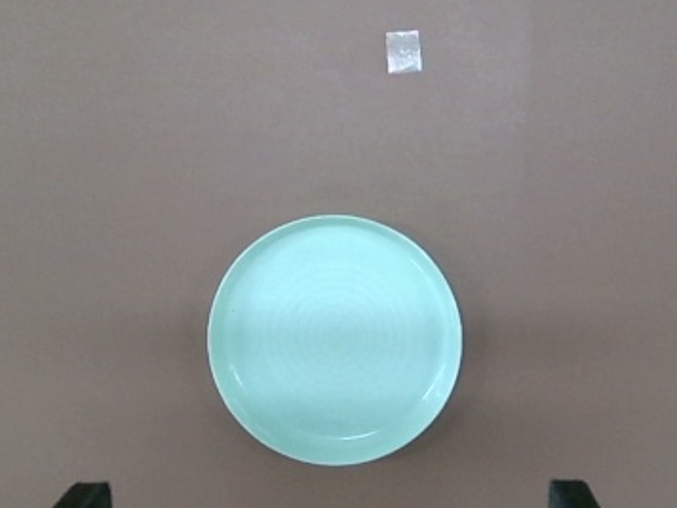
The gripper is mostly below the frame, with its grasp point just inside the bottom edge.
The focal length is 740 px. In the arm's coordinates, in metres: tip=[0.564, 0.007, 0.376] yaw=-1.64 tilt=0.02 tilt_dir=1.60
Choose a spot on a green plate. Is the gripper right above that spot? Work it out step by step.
Green plate: pixel (337, 324)
Going straight down, the gripper lands at: (378, 256)
Error right in the picture ≈ -0.033 m
Error up in the picture ≈ -0.051 m
Picture right, in the arm's axes = (cos(yaw), sin(yaw)) = (cos(-1.64), sin(-1.64)) = (-0.069, -0.998)
Picture up, in the arm's axes = (-sin(yaw), cos(yaw)) = (0.998, -0.069)
Move = error right · picture right + error up · picture up = -0.033 · (-0.069, -0.998) + (-0.051) · (0.998, -0.069) = (-0.049, 0.036) m
Goal = tip + move = (0.564, 0.007) + (-0.049, 0.036) = (0.515, 0.043) m
Distance to move = √((-0.049)² + 0.036²) = 0.061 m
Lined up (within 0.02 m)? 0.061 ≥ 0.02, so no
